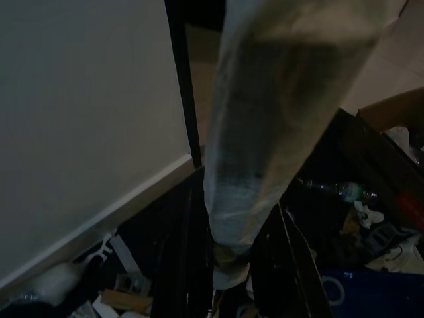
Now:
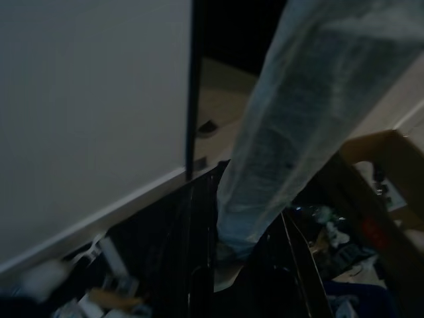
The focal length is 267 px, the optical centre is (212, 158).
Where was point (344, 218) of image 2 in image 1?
[376, 195]
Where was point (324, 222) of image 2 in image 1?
[352, 201]
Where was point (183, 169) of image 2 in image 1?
[190, 157]
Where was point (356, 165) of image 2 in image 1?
[387, 131]
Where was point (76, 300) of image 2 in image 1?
[90, 302]
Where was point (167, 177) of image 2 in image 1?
[173, 166]
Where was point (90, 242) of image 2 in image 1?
[100, 242]
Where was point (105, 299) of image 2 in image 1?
[118, 301]
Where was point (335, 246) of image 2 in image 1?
[367, 226]
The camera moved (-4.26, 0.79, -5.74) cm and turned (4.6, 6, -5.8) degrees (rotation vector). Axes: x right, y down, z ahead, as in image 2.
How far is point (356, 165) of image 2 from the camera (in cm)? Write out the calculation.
Same point in image 1: (387, 131)
Lens distortion: small
Corrected for the turn = (387, 131) rotated by (-4.6, -6, 5.8) degrees = (350, 169)
Parallax in x = 350 - 356 = -6 px, too small to triangulate
Depth by eye ≈ 60.8 cm
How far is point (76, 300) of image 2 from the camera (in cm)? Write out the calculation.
Same point in image 1: (90, 302)
Lens distortion: small
Corrected for the turn = (90, 302) rotated by (-4.6, -6, 5.8) degrees = (30, 325)
Parallax in x = 30 - 76 = -46 px
Pixels from centre = 30 - 212 = -182 px
Depth = (focal length * move right - pixels from centre * move ahead) / parallax = (267 * (-4.26) - (-182) * (-5.74)) / (-46) = (-1137.42 - 1044.68) / (-46) = -2182.1 / (-46) = 47.4 cm
